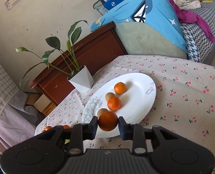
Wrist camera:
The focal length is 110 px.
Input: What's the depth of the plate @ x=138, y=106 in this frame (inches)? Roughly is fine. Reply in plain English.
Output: About 9 in.
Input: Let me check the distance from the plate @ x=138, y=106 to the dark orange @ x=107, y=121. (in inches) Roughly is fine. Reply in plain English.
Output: It comes to 4 in.
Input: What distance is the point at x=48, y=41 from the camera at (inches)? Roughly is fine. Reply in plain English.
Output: Approximately 16 in.
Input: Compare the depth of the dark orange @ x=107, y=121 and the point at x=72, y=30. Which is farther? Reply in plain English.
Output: The point at x=72, y=30 is further.
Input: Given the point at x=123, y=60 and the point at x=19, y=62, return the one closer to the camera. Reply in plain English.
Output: Going with the point at x=123, y=60.
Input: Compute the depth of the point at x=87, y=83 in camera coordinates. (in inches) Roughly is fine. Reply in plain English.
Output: Roughly 17 in from the viewpoint.
